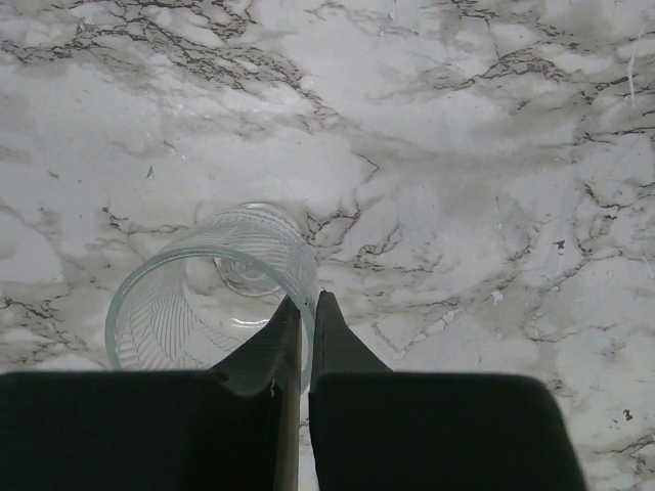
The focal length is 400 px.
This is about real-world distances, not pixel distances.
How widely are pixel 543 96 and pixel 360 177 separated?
0.349ft

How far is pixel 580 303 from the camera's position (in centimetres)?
24.6

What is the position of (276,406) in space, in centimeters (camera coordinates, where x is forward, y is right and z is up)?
(6.5, -0.9, -2.6)

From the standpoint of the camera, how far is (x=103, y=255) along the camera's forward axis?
240 millimetres

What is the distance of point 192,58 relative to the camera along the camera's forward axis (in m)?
0.209

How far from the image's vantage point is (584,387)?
0.264 metres

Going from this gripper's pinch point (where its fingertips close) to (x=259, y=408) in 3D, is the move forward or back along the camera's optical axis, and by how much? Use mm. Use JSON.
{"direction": "back", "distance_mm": 99}

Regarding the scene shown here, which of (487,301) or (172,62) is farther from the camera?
(487,301)

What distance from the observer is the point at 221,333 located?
24.7 cm

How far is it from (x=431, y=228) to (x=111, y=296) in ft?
0.657

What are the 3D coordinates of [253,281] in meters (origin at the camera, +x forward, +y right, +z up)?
(0.242, -0.047, -0.019)

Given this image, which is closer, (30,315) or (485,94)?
(485,94)

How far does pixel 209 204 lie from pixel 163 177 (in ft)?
0.096

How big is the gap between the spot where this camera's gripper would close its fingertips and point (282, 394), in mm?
77

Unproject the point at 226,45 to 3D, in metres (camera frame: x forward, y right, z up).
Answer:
(0.206, -0.054, 0.106)

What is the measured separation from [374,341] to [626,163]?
0.582 ft

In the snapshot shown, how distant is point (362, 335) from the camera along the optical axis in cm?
25.4

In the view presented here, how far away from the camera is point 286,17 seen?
20.3 centimetres

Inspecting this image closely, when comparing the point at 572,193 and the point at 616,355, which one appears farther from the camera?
the point at 616,355

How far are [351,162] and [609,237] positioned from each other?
0.521 feet

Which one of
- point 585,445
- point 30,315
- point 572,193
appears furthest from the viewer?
point 585,445

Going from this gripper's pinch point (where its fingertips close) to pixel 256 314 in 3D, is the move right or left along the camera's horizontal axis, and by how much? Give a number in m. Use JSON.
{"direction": "left", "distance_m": 0.040}

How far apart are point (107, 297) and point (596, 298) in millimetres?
303

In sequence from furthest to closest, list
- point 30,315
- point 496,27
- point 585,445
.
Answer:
1. point 585,445
2. point 30,315
3. point 496,27

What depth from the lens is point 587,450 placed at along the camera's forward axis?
279mm

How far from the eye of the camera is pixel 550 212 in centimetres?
23.0

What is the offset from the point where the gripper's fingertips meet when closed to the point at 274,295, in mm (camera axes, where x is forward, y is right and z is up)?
(96, -28, -8)
